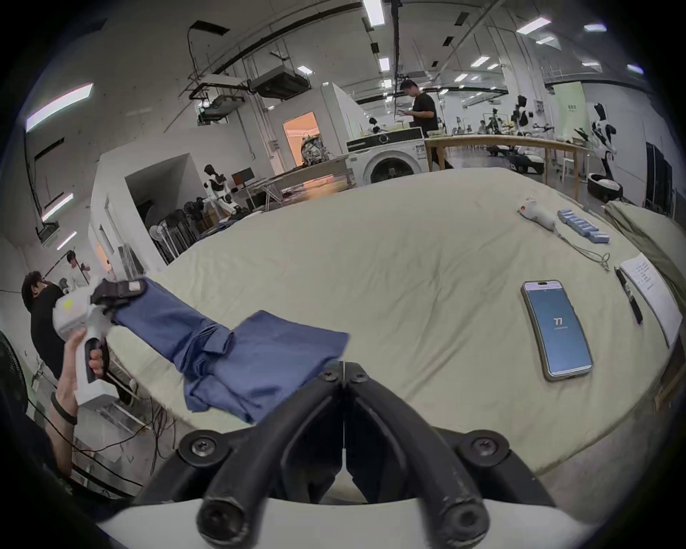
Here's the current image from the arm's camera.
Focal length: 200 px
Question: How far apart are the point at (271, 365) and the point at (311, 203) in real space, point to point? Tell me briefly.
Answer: 91.4 centimetres or so.

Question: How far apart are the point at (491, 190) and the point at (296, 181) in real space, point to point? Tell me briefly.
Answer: 162.3 centimetres or so.

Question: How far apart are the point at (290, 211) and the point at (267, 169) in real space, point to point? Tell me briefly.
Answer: 589.9 centimetres or so.

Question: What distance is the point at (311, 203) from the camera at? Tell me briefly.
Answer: Depth: 101.5 centimetres.

